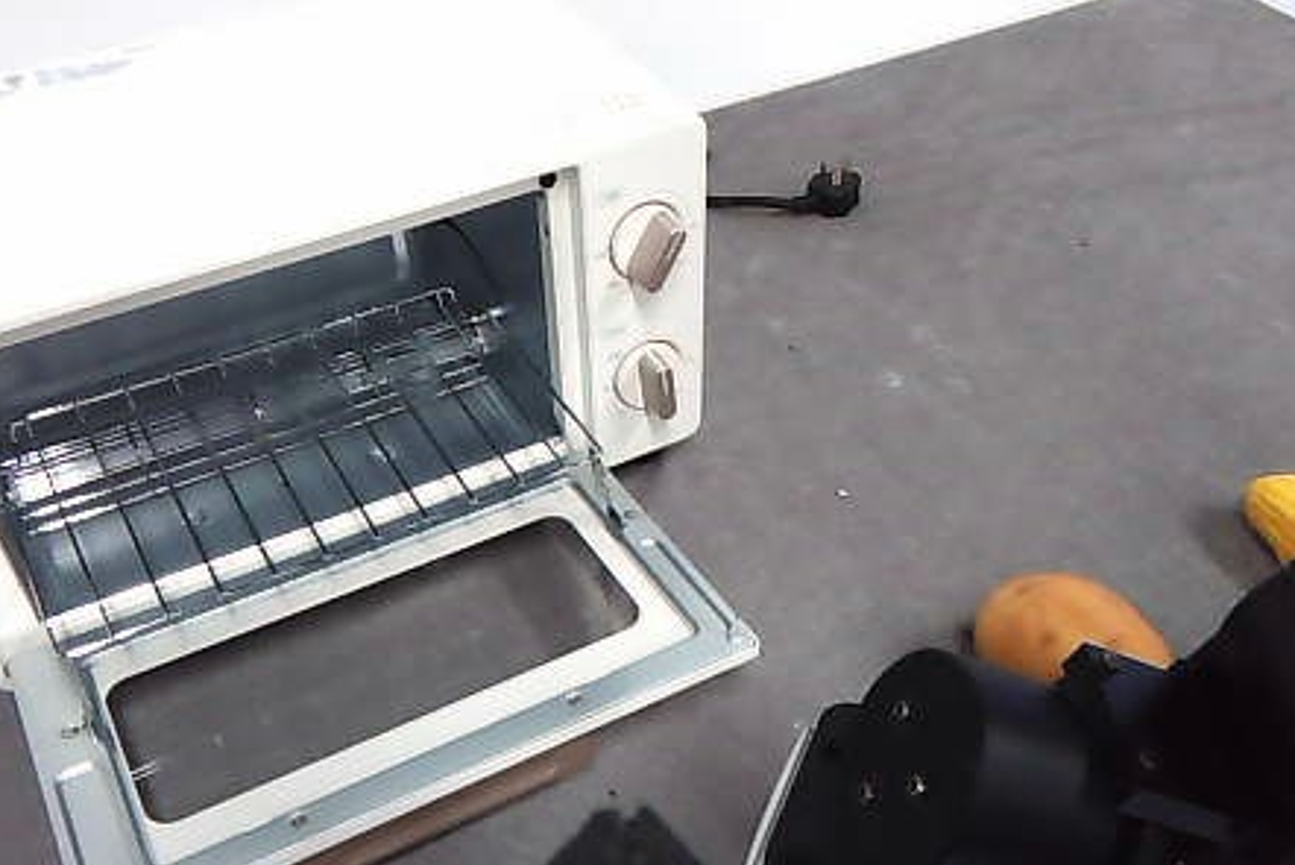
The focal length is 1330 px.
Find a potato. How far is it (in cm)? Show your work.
Pixel: (1041, 614)
Edges: (974, 628), (1155, 628)
Apparent size = 1155 - 974 = 181 px
Physical size ≈ 7.5 cm
Distance = focal length * physical size / apparent size = 1330 * 7.5 / 181 = 55.1 cm
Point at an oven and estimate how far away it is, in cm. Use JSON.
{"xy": [253, 347], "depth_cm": 72.7}
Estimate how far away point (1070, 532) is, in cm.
68.1
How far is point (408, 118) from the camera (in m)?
0.576
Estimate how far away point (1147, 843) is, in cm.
31.8
